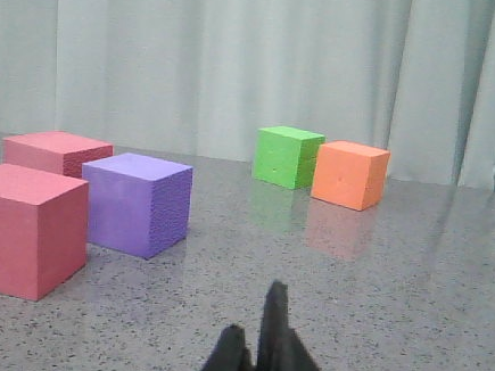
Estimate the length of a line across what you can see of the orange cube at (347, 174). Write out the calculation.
True span ~ 8.1 cm
Endpoints: (315, 168), (384, 182)
Span in the image = sqrt((384 - 315)**2 + (182 - 168)**2) = 70 px
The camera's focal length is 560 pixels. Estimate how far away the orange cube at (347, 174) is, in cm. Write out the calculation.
Depth = focal length * true span / span in the image = 560 * 8.1 / 70 = 64.8 cm
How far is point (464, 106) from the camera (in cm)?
75.4
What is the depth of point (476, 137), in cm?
76.3
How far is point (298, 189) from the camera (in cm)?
65.8
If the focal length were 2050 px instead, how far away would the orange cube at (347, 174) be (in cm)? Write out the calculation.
Depth = focal length * true span / span in the image = 2050 * 8.1 / 70 = 237.2 cm
